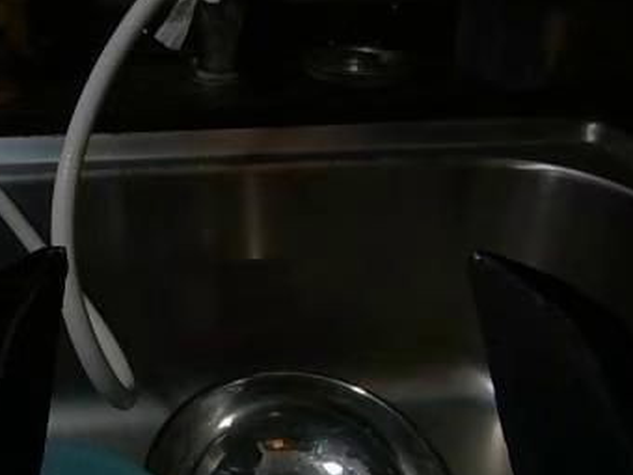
**What distance separates pixel x=323, y=56 from the camera? Round it.**
Roughly 22 inches.

**Determine whether pixel x=125, y=222 is positioned at a distance of less than 9 inches from the camera.**
No.

**Please give distance of pixel x=166, y=446 from pixel x=518, y=271. Round it.**
Roughly 15 inches.

**If I'm looking through this camera, how far away is pixel x=483, y=174? Round it.**
Roughly 20 inches.

**From the camera's point of view, is pixel x=518, y=271 or pixel x=401, y=241 farther away?**
Pixel x=401, y=241.

**Determine whether pixel x=166, y=446 is positioned farther from the camera than pixel x=527, y=60.**
No.

**What distance separates pixel x=527, y=60 from pixel x=401, y=241? Round it.**
Roughly 6 inches.

